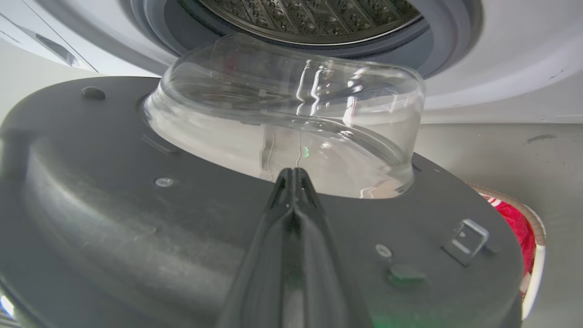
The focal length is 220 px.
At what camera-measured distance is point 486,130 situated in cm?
48.2

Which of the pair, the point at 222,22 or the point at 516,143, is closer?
the point at 222,22

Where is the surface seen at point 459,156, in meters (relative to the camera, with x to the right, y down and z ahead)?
(0.409, -0.017, 0.528)

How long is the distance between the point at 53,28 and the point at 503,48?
17.85 inches

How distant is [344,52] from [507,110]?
10.92 inches

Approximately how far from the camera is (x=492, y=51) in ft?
0.659

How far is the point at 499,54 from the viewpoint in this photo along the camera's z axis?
203 millimetres

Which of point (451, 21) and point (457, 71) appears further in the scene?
point (457, 71)

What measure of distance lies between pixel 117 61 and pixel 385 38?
1.283 ft

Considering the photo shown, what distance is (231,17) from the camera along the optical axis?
37.8cm

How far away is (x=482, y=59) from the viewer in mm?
219

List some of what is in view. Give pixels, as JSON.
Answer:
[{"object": "glass bowl", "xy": [292, 114]}, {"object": "metal latch", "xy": [464, 234]}]

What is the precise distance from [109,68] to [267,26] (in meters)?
0.278

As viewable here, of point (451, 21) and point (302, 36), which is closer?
point (451, 21)

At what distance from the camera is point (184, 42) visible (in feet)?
0.963

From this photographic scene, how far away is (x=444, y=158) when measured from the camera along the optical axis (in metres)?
0.555

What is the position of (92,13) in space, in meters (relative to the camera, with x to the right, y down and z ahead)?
(-0.199, -0.151, 0.214)

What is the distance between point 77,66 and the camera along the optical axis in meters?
0.349
